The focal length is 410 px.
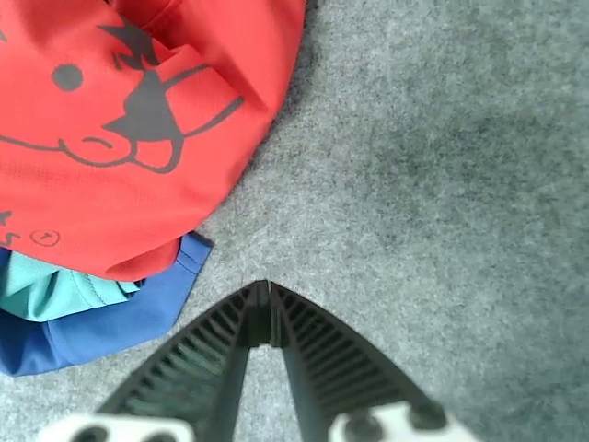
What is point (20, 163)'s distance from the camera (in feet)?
0.528

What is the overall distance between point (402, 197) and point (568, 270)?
0.081 metres

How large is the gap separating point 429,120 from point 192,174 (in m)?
0.113

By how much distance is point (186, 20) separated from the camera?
18.6cm

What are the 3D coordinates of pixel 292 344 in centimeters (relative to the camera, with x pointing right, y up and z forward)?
(0.0, -2.9, 9.8)

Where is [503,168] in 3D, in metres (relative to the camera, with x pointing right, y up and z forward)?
(0.098, 0.025, 0.193)

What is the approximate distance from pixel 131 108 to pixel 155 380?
101mm

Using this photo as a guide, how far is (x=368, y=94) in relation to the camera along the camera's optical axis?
0.203m

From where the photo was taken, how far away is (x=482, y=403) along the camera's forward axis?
197 millimetres

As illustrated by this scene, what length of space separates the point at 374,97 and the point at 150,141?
0.108 m

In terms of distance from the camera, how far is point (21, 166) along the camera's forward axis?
16.2 centimetres

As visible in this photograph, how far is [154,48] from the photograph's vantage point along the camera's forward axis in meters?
0.166

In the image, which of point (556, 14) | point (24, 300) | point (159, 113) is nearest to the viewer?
point (159, 113)

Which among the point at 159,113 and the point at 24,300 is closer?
the point at 159,113

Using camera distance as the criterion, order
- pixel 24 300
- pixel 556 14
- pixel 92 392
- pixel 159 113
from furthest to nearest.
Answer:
pixel 92 392 → pixel 24 300 → pixel 556 14 → pixel 159 113

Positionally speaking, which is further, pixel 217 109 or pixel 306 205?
pixel 306 205

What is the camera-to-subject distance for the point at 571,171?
188 millimetres

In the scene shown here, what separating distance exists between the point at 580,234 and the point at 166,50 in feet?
0.651

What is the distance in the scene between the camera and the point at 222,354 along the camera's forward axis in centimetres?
9.4

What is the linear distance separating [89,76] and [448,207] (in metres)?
0.160

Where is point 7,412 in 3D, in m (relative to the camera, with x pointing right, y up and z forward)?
(-0.177, -0.117, 0.255)

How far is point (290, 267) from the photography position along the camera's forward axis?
0.214 m

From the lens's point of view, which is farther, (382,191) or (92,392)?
(92,392)
